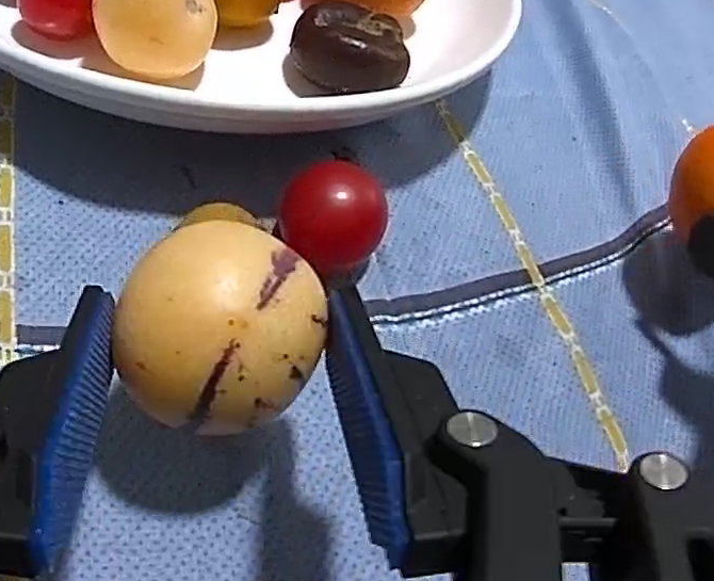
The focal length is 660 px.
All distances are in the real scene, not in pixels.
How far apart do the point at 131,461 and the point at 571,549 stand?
101mm

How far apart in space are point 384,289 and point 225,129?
0.064 meters

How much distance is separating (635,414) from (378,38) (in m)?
0.146

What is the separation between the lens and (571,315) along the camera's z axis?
205 millimetres

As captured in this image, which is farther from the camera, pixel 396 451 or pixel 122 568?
pixel 122 568

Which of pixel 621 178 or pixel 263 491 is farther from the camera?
pixel 621 178

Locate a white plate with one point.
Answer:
[473, 37]

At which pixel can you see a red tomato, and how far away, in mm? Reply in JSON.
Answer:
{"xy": [331, 213], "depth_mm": 171}

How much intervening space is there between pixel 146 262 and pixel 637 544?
3.55 inches

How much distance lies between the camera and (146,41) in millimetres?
172

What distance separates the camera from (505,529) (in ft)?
0.224

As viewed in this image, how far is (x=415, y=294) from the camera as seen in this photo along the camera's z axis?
0.630 feet

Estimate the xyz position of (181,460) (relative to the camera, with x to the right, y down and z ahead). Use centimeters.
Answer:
(-3.9, 4.1, 14.6)

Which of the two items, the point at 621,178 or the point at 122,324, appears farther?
the point at 621,178

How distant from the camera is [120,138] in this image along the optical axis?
18.9 cm

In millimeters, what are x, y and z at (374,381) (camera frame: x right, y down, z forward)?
(3, 13, 94)

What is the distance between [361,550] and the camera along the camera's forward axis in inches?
5.76

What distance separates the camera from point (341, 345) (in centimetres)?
10.8

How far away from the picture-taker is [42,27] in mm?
176
